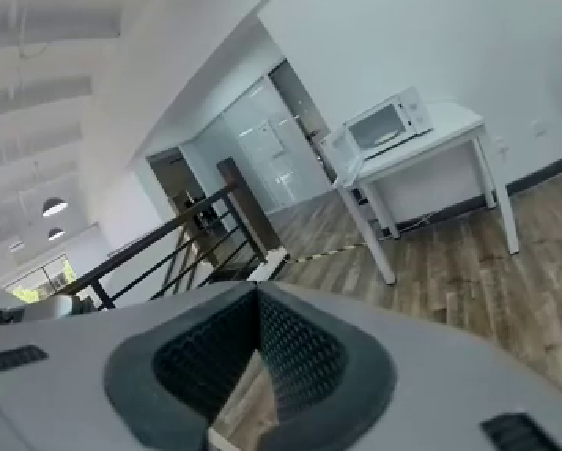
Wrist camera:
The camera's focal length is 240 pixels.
Q1. Which of the spot at pixel (279, 185) and the spot at pixel (314, 117) is the camera farther from? Answer in a sentence.
A1. The spot at pixel (279, 185) is the farther one.

Q2. What's the range from the camera to the spot at pixel (134, 216)? Answer in a sentence.
A2. It's 15.5 feet away.

Q3. Please report the distance between the lens and the spot at pixel (194, 251). Answer in a sentence.
A3. It's 11.9 feet away.

